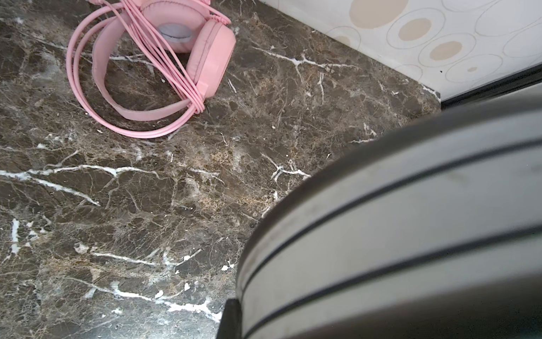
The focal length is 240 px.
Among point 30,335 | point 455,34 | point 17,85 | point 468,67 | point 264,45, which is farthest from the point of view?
point 468,67

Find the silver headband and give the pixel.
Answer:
(424, 222)

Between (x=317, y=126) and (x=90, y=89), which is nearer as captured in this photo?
(x=90, y=89)

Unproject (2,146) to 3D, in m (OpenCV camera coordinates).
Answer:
(-0.335, -0.027, 0.261)

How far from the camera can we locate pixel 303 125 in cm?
49.6

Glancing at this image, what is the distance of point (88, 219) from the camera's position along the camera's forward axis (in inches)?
11.54

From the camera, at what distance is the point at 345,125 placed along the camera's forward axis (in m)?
0.55

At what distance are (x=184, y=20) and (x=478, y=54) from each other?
0.67m

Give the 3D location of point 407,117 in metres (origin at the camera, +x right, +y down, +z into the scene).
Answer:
(0.351, -0.125, 0.665)

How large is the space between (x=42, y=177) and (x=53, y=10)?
224 mm

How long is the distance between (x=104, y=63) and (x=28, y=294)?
29.0 cm

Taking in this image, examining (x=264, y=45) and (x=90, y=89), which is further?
(x=264, y=45)

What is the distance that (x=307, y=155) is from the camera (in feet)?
1.60

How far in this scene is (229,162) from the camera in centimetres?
40.4

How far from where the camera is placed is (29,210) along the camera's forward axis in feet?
0.87

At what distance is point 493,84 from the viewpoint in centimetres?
69.6

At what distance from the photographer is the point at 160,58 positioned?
323 millimetres

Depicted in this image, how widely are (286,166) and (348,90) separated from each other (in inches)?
9.80
